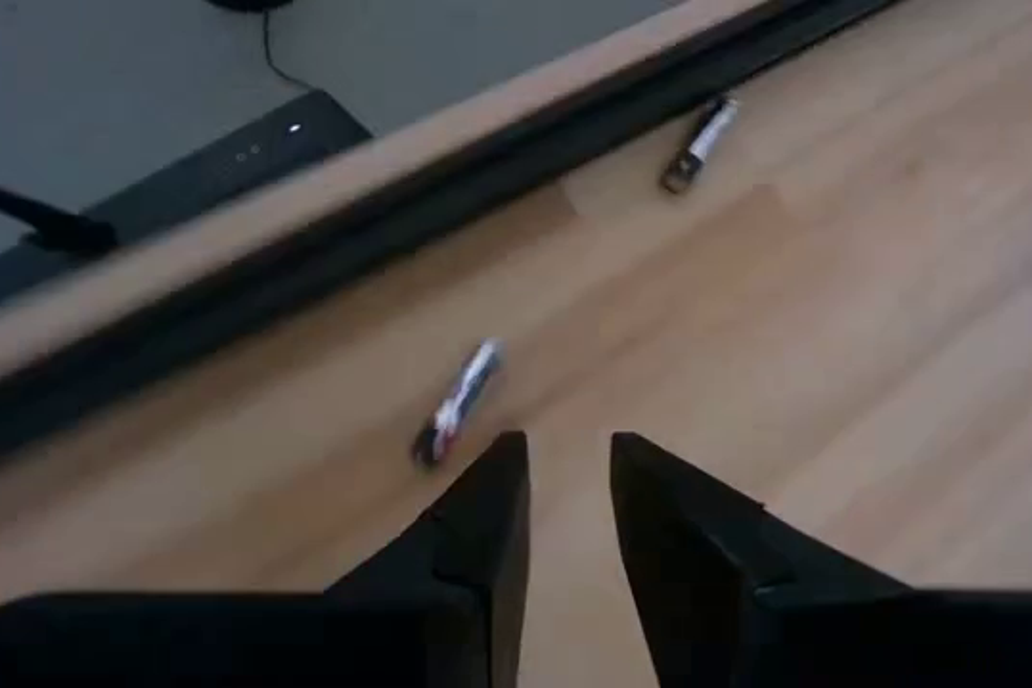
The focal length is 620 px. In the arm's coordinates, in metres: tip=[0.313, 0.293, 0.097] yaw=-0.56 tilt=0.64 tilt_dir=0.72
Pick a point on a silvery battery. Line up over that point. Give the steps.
Silvery battery: at (454, 405)
Going straight down, the gripper lands at: (484, 484)
Offset right in the image ≈ -0.011 m
Offset up in the image ≈ 0.025 m
Image right, in the arm's axes = (cos(yaw), sin(yaw)) = (cos(-0.56), sin(-0.56)) = (0.847, -0.531)
Image up, in the arm's axes = (-sin(yaw), cos(yaw)) = (0.531, 0.847)
Move = offset right · image right + offset up · image up = -0.011 · (0.847, -0.531) + 0.025 · (0.531, 0.847) = (0.004, 0.027) m
New position = tip + move = (0.313, 0.293) + (0.004, 0.027) = (0.317, 0.320) m
Length of the move = √(0.004² + 0.027²) = 0.027 m
Lined up already (within 0.02 m)? 0.027 ≥ 0.02, so no
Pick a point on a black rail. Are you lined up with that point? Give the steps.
Black rail: at (376, 213)
Going straight down, the gripper lands at: (484, 484)
Offset right in the image ≈ -0.039 m
Offset up in the image ≈ 0.078 m
Image right, in the arm's axes = (cos(yaw), sin(yaw)) = (cos(-0.56), sin(-0.56)) = (0.847, -0.531)
Image up, in the arm's axes = (-sin(yaw), cos(yaw)) = (0.531, 0.847)
Move = offset right · image right + offset up · image up = -0.039 · (0.847, -0.531) + 0.078 · (0.531, 0.847) = (0.008, 0.087) m
New position = tip + move = (0.313, 0.293) + (0.008, 0.087) = (0.321, 0.380) m
Length of the move = √(0.008² + 0.087²) = 0.087 m
Lined up (within 0.02 m)? 0.087 ≥ 0.02, so no
